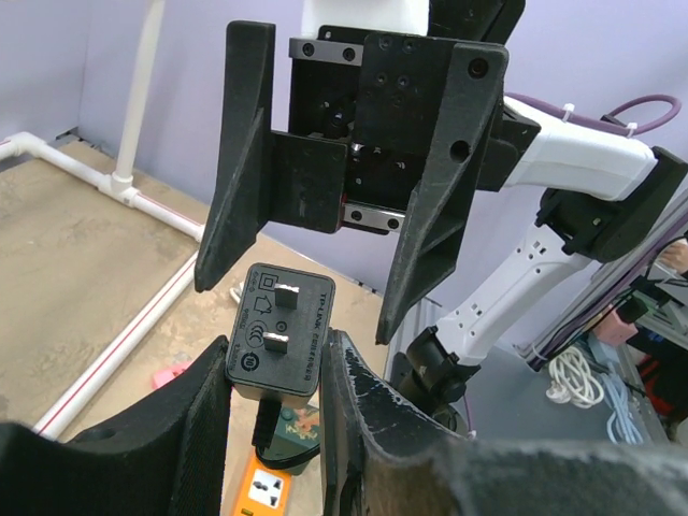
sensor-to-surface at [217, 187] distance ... 188 mm
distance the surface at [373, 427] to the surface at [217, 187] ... 140 mm
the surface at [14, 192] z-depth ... 685 mm
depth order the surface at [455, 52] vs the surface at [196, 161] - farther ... the surface at [196, 161]
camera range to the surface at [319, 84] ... 226 mm
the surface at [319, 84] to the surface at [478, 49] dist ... 78 mm
